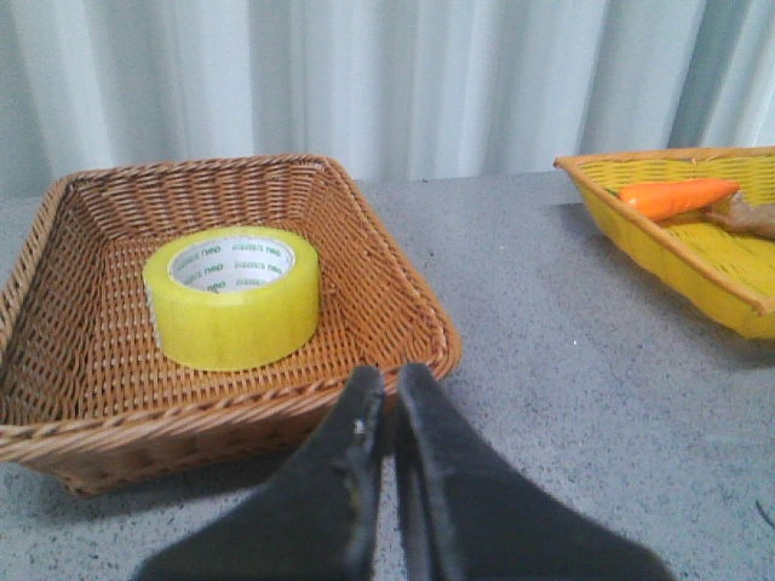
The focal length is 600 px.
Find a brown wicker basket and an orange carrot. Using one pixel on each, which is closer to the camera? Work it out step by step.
Brown wicker basket: pixel (74, 309), depth ≈ 39.1 cm
Orange carrot: pixel (658, 200), depth ≈ 56.8 cm
Comparison: 39.1 < 56.8
Closer: brown wicker basket
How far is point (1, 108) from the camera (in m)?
0.591
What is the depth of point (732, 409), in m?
0.379
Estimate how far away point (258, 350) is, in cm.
36.8
